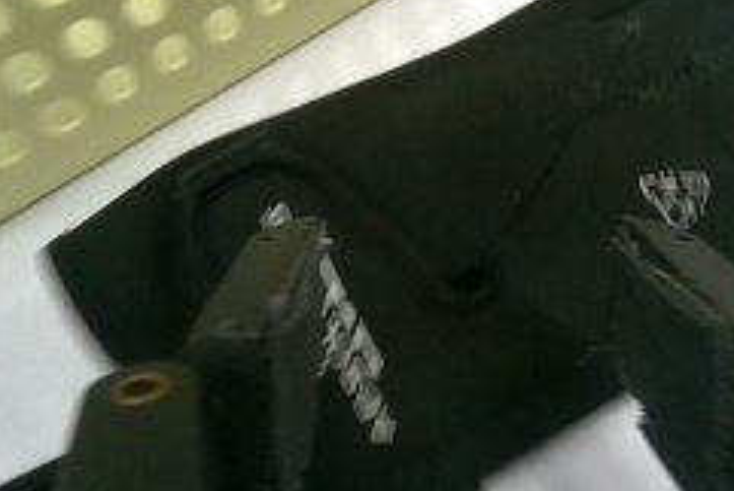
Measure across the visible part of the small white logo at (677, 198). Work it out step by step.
Actual span ≈ 1.3 cm
Endpoints: (647, 198), (708, 198)
Apparent span = 708 − 647 = 61 px
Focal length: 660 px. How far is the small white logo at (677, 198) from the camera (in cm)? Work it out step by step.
Distance from the camera = focal length × actual span ÷ apparent span = 660 × 1.3 ÷ 61 = 14.1 cm
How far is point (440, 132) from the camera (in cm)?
15.3
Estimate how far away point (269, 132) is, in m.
0.158
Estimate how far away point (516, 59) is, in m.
0.165
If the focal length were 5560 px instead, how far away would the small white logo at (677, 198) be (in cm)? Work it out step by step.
Distance from the camera = focal length × actual span ÷ apparent span = 5560 × 1.3 ÷ 61 = 118.5 cm
